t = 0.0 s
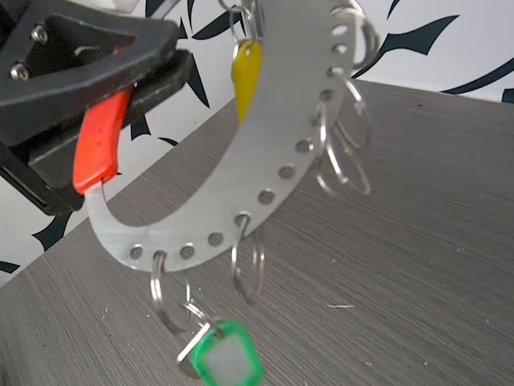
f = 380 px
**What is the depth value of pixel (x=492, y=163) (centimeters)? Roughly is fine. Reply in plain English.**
Roughly 52 centimetres from the viewpoint.

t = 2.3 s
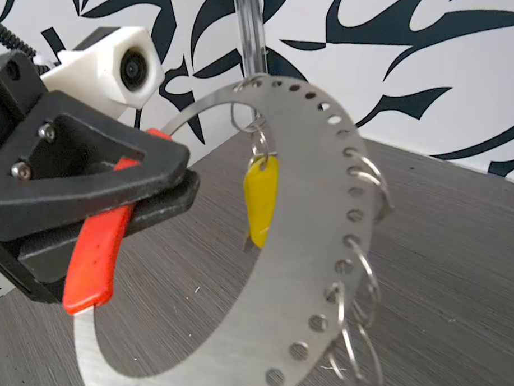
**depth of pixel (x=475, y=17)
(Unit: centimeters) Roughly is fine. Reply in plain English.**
56 centimetres from the camera.

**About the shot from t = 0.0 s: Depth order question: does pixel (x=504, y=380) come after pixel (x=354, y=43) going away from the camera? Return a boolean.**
True

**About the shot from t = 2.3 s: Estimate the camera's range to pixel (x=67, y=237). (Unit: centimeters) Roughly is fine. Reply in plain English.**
Roughly 14 centimetres from the viewpoint.

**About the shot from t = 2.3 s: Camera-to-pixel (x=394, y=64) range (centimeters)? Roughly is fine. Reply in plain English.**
About 66 centimetres.

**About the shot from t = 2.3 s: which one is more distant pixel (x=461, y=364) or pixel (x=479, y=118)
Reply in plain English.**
My answer is pixel (x=479, y=118).

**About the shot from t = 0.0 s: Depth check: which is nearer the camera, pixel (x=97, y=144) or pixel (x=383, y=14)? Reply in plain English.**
Pixel (x=97, y=144), by the look of it.

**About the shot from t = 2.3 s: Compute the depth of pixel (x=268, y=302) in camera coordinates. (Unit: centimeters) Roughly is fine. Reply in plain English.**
I'd estimate 10 centimetres.

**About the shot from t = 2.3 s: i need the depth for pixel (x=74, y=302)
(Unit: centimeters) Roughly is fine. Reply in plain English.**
It's 10 centimetres away.

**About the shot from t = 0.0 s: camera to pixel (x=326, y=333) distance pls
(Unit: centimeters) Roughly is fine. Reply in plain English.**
Close to 39 centimetres.

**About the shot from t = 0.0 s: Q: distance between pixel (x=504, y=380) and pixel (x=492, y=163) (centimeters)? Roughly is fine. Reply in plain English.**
Somewhere around 25 centimetres.

